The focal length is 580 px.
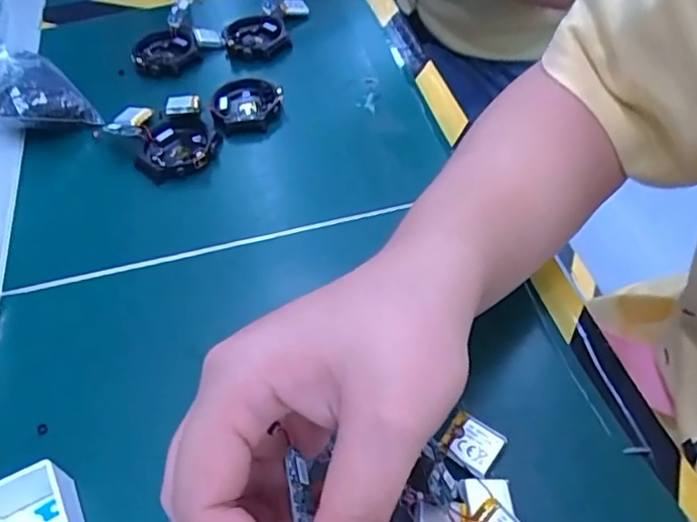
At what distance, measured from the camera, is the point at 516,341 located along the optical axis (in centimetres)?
27.2

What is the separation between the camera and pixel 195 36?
0.448 meters

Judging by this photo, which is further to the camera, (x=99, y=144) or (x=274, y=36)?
(x=274, y=36)

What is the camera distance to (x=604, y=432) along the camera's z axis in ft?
0.844

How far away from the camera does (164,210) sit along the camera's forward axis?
38.0cm

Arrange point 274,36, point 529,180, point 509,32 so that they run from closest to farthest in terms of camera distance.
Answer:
1. point 529,180
2. point 274,36
3. point 509,32

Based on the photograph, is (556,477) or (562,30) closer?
(556,477)

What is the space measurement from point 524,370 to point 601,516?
0.211 ft

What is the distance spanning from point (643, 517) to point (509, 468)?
0.173 feet

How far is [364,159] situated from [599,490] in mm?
238

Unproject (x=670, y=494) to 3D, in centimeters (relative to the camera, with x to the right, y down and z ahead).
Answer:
(12.9, 9.4, 24.1)

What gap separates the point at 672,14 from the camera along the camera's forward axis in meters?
0.251

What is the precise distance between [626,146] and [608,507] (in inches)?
6.62

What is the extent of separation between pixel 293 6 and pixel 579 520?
1.357 feet

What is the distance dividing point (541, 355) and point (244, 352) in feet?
0.520

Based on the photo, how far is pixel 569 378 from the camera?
0.881 feet

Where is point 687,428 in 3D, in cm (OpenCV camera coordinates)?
(17.4, 8.7, 30.9)

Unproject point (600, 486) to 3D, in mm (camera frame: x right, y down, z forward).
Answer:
(103, 92, 244)

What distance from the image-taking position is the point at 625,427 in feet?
0.848

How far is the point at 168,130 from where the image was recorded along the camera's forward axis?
0.384 metres

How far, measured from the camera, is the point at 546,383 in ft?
0.874

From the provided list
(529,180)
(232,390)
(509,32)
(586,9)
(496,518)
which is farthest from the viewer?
(509,32)
